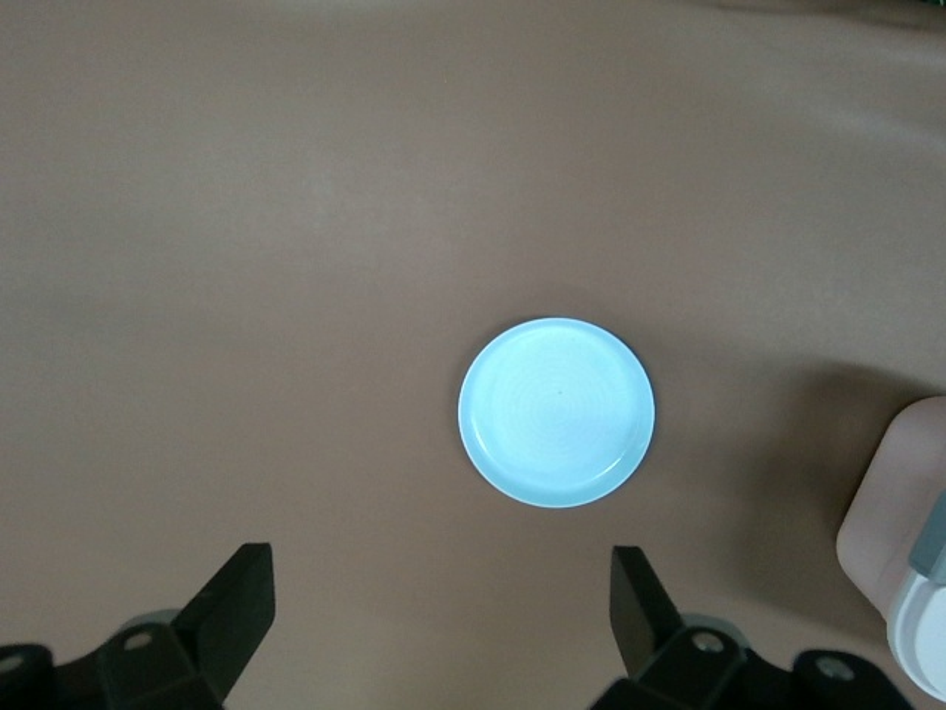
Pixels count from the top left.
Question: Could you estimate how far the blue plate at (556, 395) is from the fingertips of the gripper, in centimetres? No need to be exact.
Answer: The fingertips are 40 cm from the blue plate at (556, 395).

